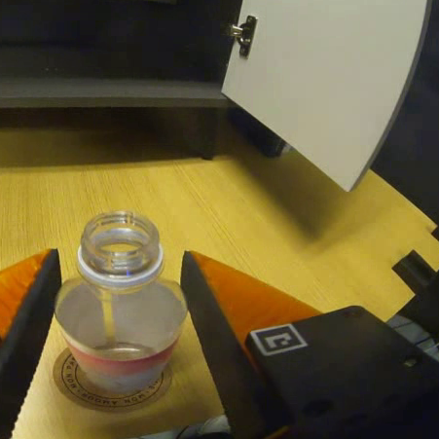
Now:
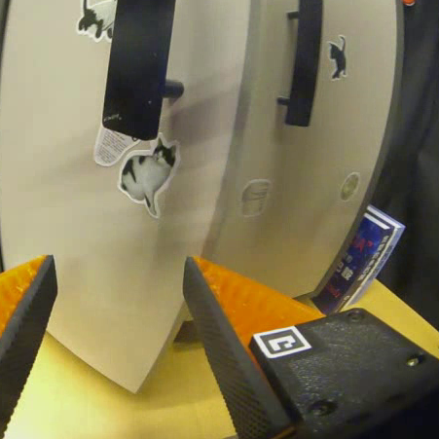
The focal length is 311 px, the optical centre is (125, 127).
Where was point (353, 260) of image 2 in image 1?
hidden
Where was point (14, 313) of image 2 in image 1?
on the gripper
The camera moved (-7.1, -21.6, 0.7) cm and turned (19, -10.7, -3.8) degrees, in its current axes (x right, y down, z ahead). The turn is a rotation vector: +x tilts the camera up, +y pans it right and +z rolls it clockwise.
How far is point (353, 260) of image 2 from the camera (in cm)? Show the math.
In image 1: hidden, so can't triangulate
Depth ≈ 37.5 cm
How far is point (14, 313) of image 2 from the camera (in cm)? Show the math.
In image 1: it moves with the camera, so can't triangulate
Depth ≈ 8.0 cm
